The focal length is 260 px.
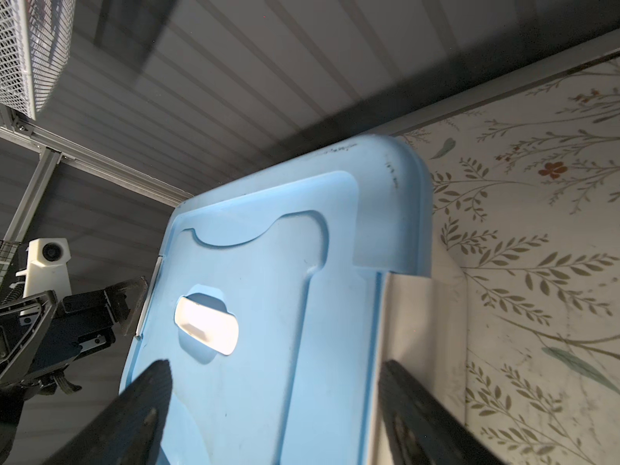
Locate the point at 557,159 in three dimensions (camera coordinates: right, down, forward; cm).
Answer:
(20.1, -5.7, 24.4)

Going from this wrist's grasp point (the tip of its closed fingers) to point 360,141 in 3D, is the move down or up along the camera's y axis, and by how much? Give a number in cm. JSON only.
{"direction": "up", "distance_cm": 9.4}

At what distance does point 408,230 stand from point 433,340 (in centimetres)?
4.1

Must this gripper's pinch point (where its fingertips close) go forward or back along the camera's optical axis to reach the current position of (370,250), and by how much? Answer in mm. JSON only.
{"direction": "forward", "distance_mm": 27}

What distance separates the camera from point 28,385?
0.264m

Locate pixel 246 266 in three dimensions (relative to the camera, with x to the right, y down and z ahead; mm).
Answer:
(-47, 23, 184)

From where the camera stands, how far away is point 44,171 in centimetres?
55.3

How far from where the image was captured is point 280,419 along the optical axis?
12.8 centimetres

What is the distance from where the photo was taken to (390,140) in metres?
0.135

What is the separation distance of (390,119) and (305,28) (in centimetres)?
17.5

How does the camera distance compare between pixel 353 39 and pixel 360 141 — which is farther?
pixel 353 39

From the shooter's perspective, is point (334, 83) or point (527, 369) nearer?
point (527, 369)

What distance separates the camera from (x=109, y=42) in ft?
1.025

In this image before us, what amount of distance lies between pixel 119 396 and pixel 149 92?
0.471 m

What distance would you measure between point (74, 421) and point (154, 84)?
0.779m

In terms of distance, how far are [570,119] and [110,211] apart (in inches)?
34.94

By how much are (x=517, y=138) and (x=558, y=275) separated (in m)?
0.120

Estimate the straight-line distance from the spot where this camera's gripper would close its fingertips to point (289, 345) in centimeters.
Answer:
4.4

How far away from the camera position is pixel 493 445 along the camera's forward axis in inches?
8.60

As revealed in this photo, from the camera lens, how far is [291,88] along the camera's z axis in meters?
0.360

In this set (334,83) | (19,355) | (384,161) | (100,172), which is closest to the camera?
(384,161)

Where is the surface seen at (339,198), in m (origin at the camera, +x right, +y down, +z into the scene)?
(0.015, -0.017, 0.143)

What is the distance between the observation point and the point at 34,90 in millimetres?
225

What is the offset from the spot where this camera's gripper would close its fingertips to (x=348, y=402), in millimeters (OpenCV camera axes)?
(29, 15, 14)

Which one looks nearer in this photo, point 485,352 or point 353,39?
point 485,352

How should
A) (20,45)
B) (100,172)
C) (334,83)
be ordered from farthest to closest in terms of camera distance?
(100,172) > (334,83) > (20,45)

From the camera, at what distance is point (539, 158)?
252mm
